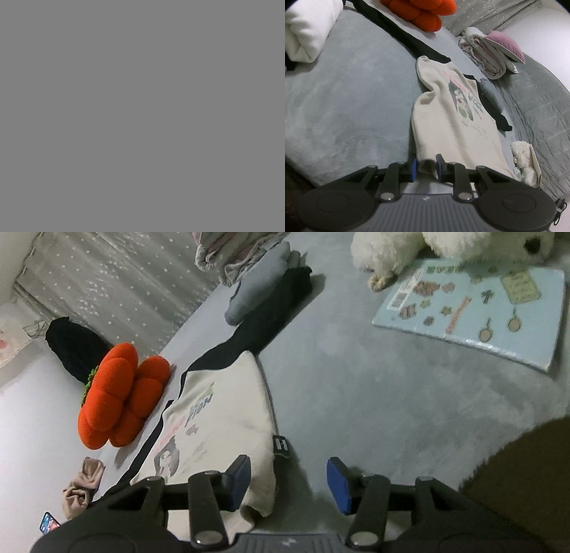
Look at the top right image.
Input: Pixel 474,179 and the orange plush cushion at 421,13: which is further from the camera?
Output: The orange plush cushion at 421,13.
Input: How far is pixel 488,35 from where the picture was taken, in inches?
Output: 33.5 inches.
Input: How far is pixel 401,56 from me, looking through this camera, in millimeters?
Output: 246 millimeters.
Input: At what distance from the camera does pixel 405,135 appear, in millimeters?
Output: 161 millimeters.
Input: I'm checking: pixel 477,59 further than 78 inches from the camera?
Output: No.
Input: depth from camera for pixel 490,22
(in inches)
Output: 67.9 inches.
